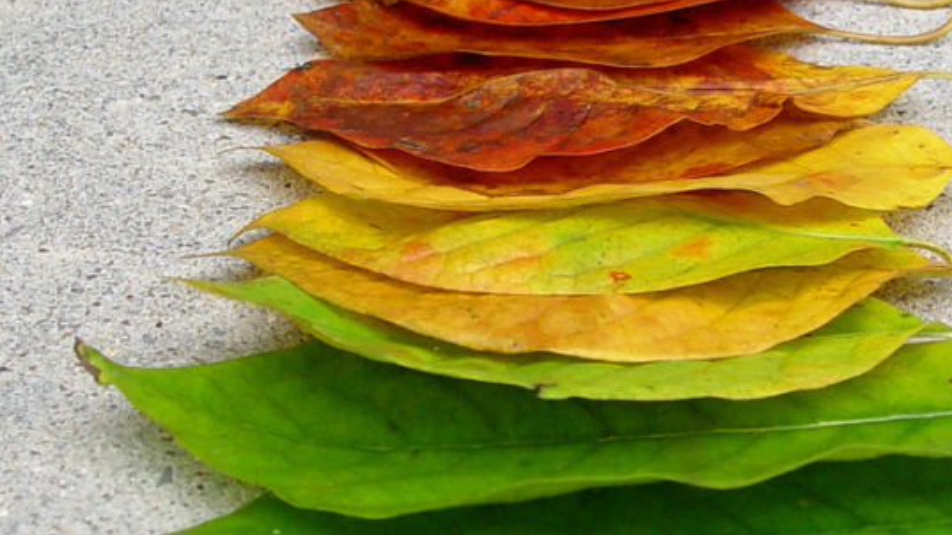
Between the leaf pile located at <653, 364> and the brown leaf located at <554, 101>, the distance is 59 millimetres.
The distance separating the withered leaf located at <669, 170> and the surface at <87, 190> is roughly 86 millimetres.
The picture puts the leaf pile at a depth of 295 millimetres.
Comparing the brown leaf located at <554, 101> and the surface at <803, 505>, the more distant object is the brown leaf located at <554, 101>.
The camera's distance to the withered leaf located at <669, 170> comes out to 334 millimetres.
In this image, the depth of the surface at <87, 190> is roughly 356 millimetres.
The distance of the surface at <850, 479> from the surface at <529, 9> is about 114 millimetres.
